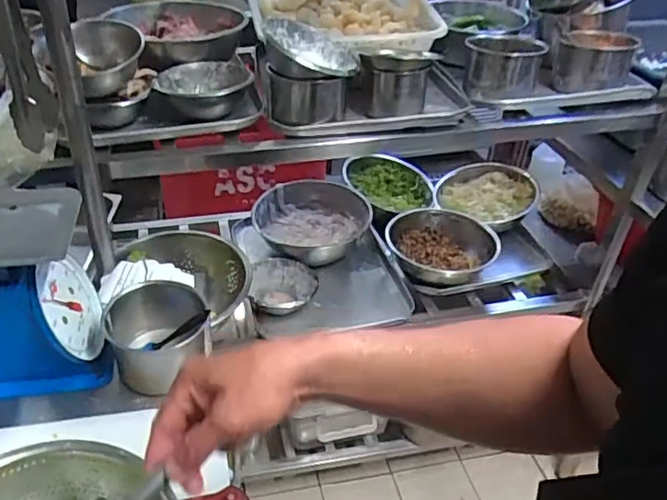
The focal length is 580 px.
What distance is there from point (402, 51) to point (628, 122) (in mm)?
432

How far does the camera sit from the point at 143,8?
121.9 centimetres

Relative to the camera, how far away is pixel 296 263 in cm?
130.1

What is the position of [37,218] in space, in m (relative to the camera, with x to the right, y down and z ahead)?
(-0.377, -0.040, 0.711)

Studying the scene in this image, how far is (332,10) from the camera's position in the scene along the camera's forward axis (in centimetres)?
118.2

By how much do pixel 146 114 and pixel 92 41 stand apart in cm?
16.4

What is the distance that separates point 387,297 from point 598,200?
2.400 ft

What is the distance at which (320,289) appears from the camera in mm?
1296

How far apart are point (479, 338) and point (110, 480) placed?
0.398 metres

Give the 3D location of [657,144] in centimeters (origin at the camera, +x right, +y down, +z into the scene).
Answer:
(61.6, -20.3, 117.2)

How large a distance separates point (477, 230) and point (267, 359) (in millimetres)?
1083

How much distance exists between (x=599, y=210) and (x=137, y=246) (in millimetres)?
1181

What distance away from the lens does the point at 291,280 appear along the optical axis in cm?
130.1

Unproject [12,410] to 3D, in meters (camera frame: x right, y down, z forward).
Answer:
(-0.418, 0.209, 0.732)

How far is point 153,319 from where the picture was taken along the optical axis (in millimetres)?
832

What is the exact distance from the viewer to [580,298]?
1336mm

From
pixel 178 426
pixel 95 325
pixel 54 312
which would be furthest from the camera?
pixel 95 325

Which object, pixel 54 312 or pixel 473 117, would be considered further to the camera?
pixel 473 117

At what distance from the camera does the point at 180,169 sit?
0.940m

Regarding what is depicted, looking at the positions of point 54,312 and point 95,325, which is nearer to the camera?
point 54,312

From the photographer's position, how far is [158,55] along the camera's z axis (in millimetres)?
1049

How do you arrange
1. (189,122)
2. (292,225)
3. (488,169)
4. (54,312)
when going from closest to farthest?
(54,312), (189,122), (292,225), (488,169)

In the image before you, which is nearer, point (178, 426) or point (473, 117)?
point (178, 426)
